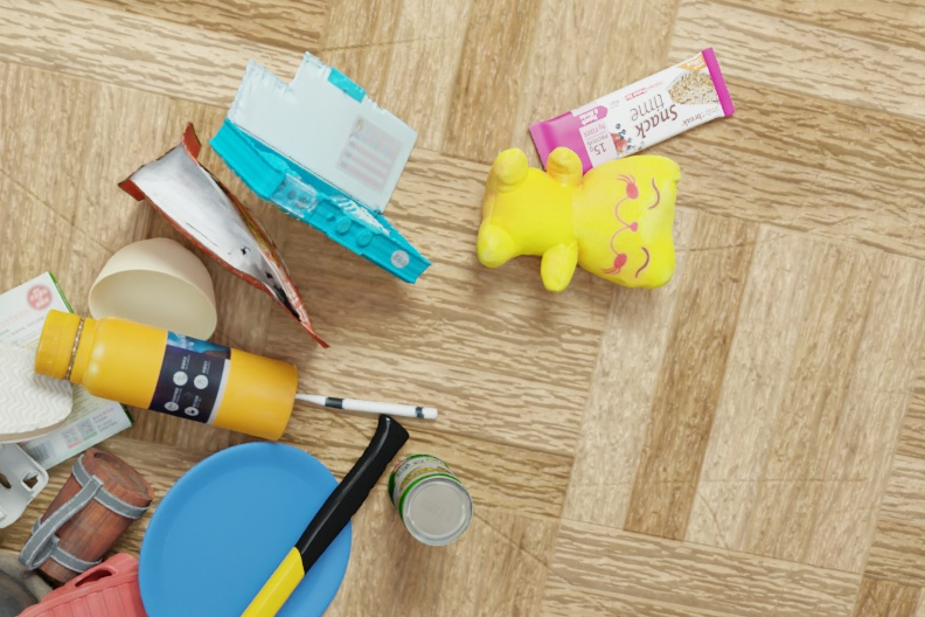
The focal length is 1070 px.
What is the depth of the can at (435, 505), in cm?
102.8
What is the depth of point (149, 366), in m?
0.958
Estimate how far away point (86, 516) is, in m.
0.974
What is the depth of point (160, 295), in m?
0.968
